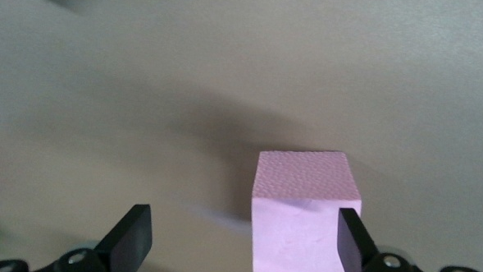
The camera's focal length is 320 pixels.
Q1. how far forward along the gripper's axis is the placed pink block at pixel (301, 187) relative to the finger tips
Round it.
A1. 2 centimetres

